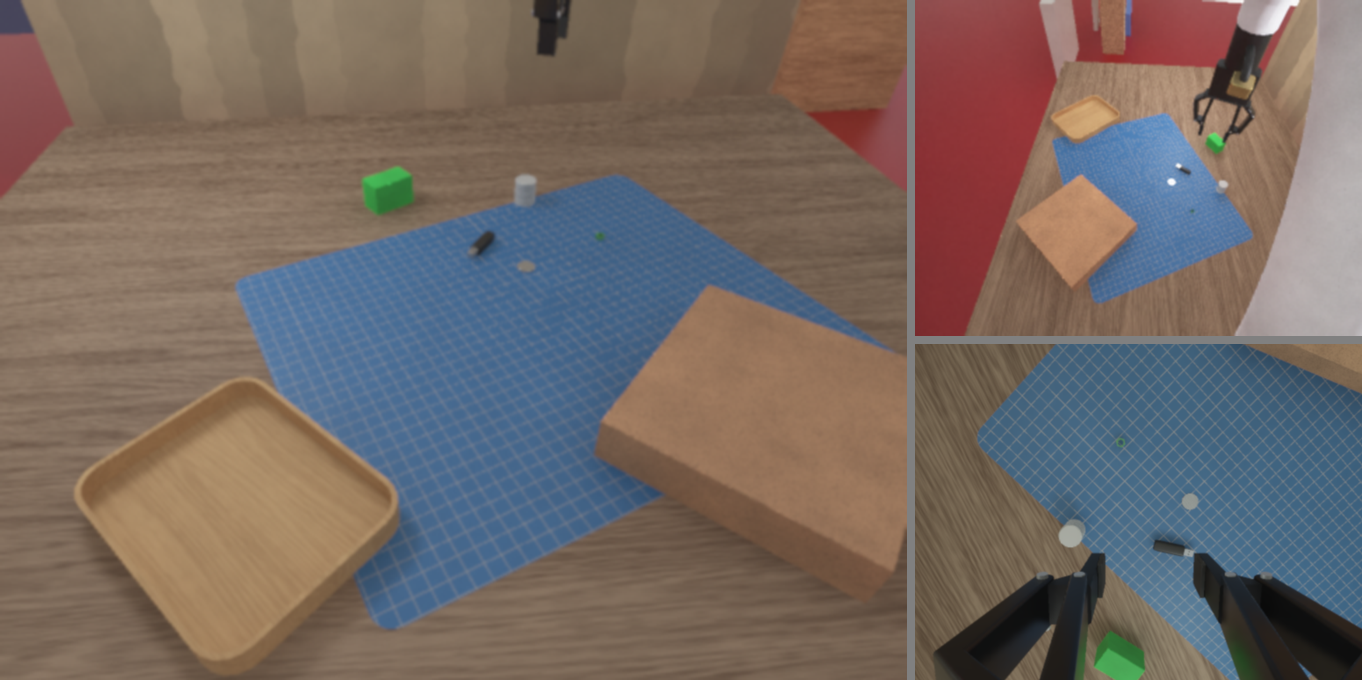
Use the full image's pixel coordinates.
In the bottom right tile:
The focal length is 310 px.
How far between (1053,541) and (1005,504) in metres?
0.07

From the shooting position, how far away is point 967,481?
37.2 centimetres

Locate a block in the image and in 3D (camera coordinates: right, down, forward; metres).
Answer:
(1119, 658), at (-0.022, 0.177, 0.377)

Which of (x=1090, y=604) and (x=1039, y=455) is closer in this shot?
(x=1090, y=604)

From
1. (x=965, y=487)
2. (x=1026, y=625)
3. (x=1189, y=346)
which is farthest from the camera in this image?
(x=965, y=487)

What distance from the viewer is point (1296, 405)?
14.33 inches

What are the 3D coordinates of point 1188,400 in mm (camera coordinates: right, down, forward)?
(58, -128, 360)

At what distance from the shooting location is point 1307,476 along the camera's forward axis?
1.247ft

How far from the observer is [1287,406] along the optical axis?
364 mm

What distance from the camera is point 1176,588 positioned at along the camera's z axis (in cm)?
40.3

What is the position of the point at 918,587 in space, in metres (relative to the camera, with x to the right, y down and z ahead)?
(-0.277, 0.095, 0.395)

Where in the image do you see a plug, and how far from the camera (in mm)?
[1171, 548], 380 mm

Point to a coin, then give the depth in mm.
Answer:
[1190, 501], 380 mm

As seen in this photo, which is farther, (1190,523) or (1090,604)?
(1190,523)

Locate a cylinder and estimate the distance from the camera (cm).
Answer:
[1071,533], 35.3 cm

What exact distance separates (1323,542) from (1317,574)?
0.144 ft

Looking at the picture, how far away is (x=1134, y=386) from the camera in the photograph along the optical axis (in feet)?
1.17

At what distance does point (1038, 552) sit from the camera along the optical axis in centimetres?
39.0

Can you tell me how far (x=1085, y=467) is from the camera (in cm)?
37.1

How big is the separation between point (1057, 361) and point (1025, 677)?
0.40 metres

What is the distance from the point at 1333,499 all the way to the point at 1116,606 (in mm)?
304
